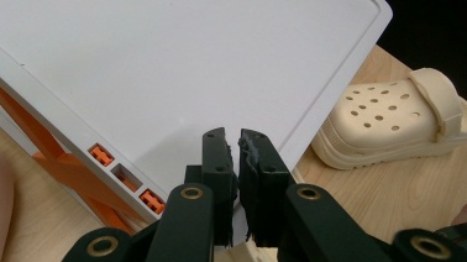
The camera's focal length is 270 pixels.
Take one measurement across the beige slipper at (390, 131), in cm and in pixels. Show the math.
Actual span ≈ 10.3 cm
Endpoints: (383, 83), (395, 159)
Span in the image = √((395 - 383)² + (159 - 83)²) = 77 px
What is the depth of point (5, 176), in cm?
22.8
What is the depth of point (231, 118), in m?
0.12
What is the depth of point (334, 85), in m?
0.16
